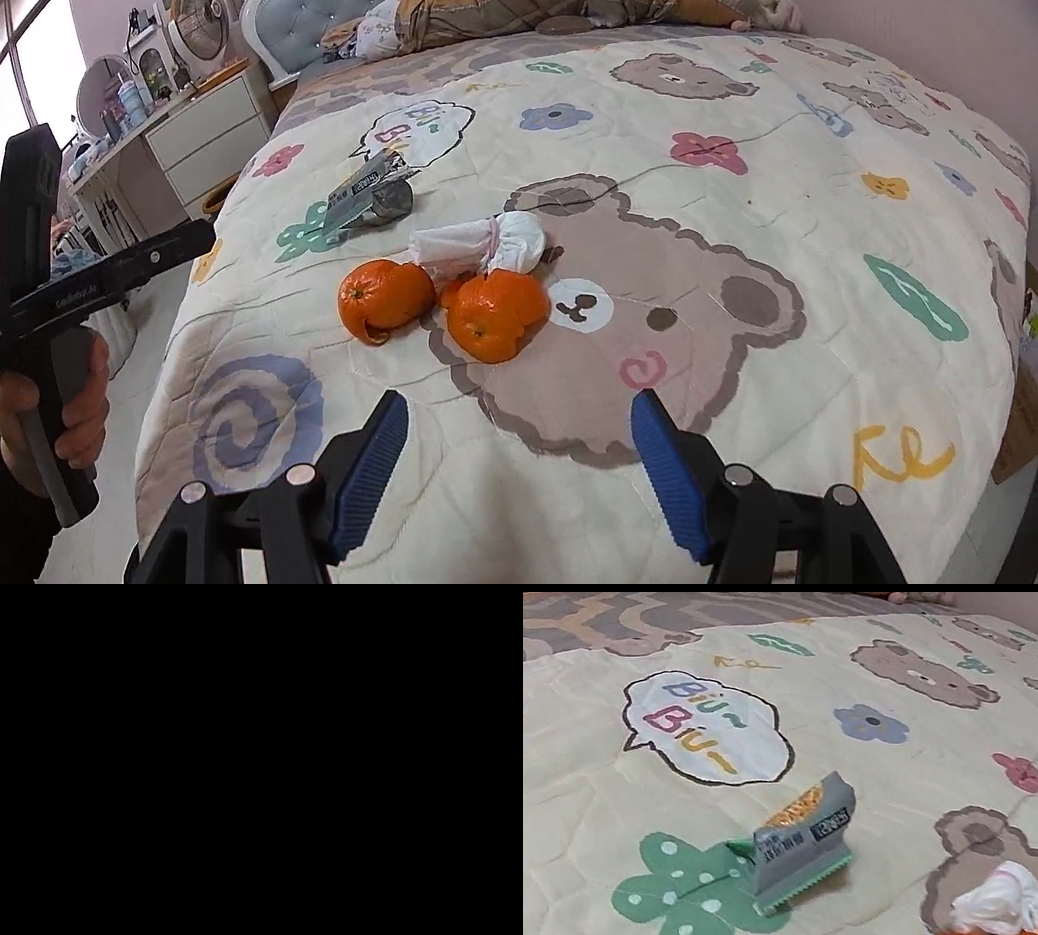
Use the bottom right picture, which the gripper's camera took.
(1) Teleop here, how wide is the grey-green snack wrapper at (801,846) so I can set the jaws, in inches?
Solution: 1.7in.
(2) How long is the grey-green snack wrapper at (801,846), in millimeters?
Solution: 72mm.
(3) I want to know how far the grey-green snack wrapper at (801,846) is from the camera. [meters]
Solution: 0.234m.
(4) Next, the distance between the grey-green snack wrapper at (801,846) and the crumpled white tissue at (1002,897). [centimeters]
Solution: 11.6cm.
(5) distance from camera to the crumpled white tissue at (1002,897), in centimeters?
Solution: 23.1cm.
